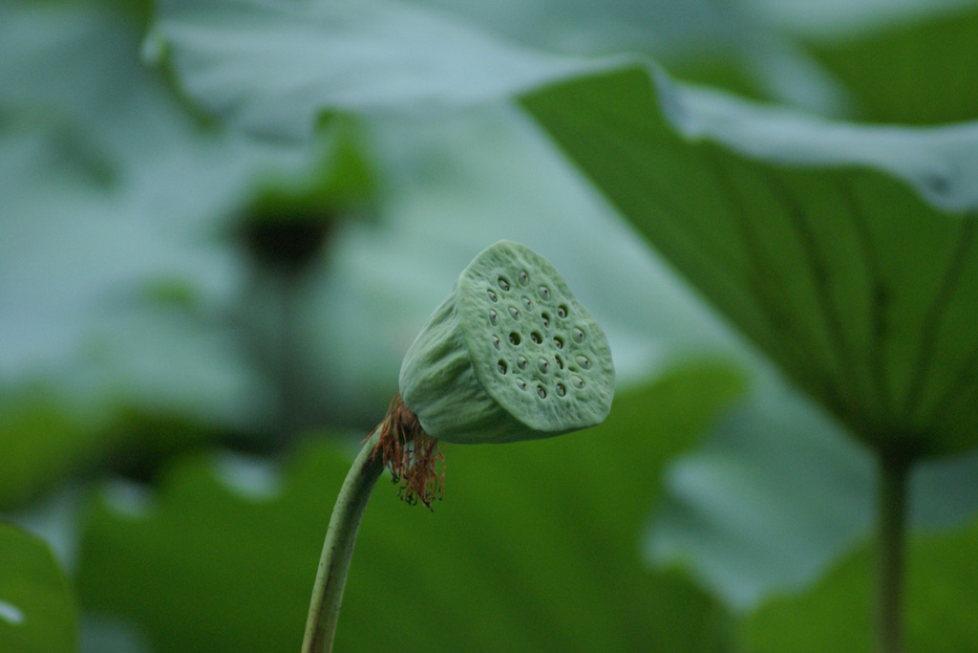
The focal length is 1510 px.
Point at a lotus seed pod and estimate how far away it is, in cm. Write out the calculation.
Location: (507, 355)
Endpoints: (402, 392), (600, 327)
Size in the image = √((600 − 402)² + (392 − 327)²) = 208 px
Physical size ≈ 7.3 cm
Distance = focal length × physical size / size in the image = 1510 × 7.3 / 208 = 53.0 cm
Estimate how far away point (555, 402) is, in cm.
52.4
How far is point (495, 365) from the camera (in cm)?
51.7
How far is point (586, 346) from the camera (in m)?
0.56
